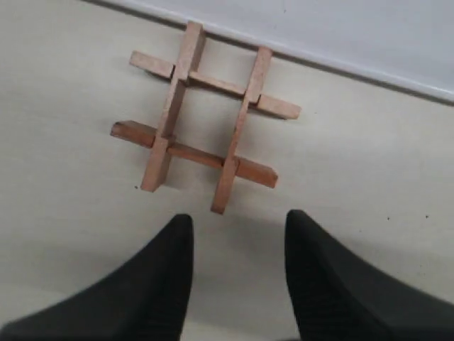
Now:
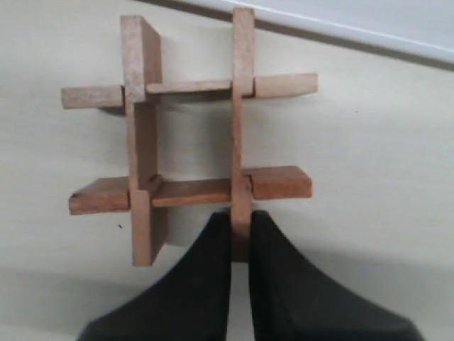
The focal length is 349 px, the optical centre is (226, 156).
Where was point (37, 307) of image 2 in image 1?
[68, 245]
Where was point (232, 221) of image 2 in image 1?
[219, 182]
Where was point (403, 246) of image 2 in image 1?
[344, 213]
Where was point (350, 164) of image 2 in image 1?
[308, 150]
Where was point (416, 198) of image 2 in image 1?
[354, 178]
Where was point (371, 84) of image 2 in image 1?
[325, 93]
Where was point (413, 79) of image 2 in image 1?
[355, 90]
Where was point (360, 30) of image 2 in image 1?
[318, 53]
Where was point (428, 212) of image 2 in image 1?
[363, 188]
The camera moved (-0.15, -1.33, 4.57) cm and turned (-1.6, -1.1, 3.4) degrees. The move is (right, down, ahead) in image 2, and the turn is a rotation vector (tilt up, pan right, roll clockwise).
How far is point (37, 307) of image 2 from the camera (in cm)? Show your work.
Same point in image 1: (68, 245)
Lens distortion: small
Corrected for the turn = (68, 245) rotated by (1.6, 1.1, -3.4) degrees = (82, 243)
Shift in y = 243 - 307 = -64 px
Pixels from centre = 243 - 156 = 87 px
Depth = (focal length * move down - pixels from centre * move ahead) / shift = (349 * (-1.33) - 87 * 4.57) / (-64) = (-464.17 - 397.59) / (-64) = -861.76 / (-64) = 13.5 cm
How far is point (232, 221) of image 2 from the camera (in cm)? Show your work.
Same point in image 1: (219, 182)
Lens distortion: small
Corrected for the turn = (219, 182) rotated by (1.6, 1.1, -3.4) degrees = (227, 172)
Shift in y = 172 - 221 = -49 px
Pixels from centre = 172 - 156 = 16 px
Depth = (focal length * move down - pixels from centre * move ahead) / shift = (349 * (-1.33) - 16 * 4.57) / (-49) = (-464.17 - 73.12) / (-49) = -537.29 / (-49) = 11.0 cm
